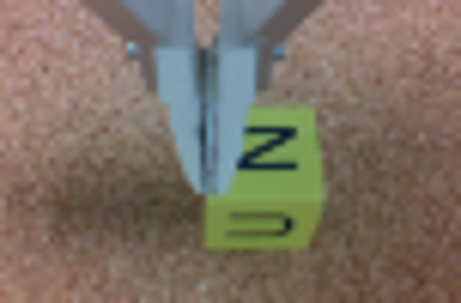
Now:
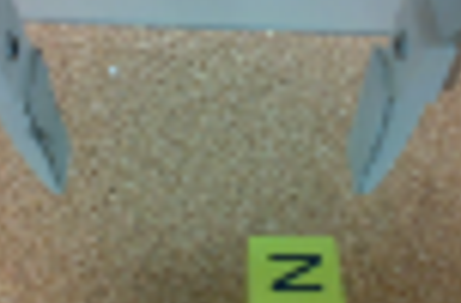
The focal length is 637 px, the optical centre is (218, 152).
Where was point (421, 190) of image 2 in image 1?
[420, 64]
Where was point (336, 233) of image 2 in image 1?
[317, 110]
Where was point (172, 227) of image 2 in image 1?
[115, 112]
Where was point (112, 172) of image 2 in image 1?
[44, 51]
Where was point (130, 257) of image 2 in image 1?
[63, 146]
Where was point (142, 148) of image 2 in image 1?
[80, 23]
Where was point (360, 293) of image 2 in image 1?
[346, 181]
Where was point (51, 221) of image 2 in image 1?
out of view
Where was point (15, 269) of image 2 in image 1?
out of view
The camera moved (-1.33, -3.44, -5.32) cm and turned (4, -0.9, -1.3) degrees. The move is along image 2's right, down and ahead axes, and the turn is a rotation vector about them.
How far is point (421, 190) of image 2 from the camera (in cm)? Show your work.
In image 1: (420, 64)
Lens distortion: small
Corrected for the turn = (420, 64) rotated by (-4, 0.9, 1.3) degrees = (431, 113)
Disparity in y = 113 − 190 = -77 px
Pixels from centre = 113 − 152 = -39 px
Depth = (focal length × move down − pixels from centre × move ahead) / disparity = (637 × (-3.44) − (-39) × (-5.32)) / (-77) = (-2191.28 − 207.48) / (-77) = -2398.76 / (-77) = 31.2 cm
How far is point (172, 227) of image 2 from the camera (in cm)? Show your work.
In image 1: (115, 112)
Lens distortion: small
Corrected for the turn = (115, 112) rotated by (-4, 0.9, 1.3) degrees = (126, 154)
Disparity in y = 154 − 227 = -73 px
Pixels from centre = 154 − 152 = 2 px
Depth = (focal length × move down − pixels from centre × move ahead) / disparity = (637 × (-3.44) − 2 × (-5.32)) / (-73) = (-2191.28 − (-10.64)) / (-73) = -2180.64 / (-73) = 29.9 cm
